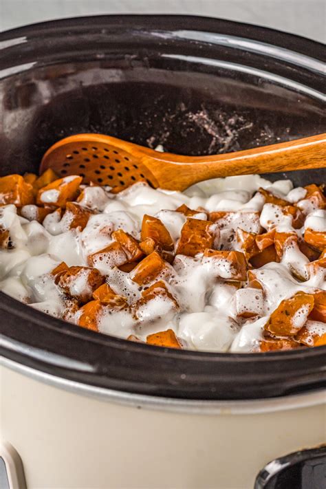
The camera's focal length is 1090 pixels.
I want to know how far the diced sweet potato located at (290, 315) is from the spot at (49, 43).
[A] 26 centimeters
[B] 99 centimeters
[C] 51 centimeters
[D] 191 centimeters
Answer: A
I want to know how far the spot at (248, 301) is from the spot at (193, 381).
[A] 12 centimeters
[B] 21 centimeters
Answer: A
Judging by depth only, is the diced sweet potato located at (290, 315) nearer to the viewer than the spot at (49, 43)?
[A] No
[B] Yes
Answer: B
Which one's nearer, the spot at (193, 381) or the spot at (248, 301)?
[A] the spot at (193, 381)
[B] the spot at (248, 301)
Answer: A
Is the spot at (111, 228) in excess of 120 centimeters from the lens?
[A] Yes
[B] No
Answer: B
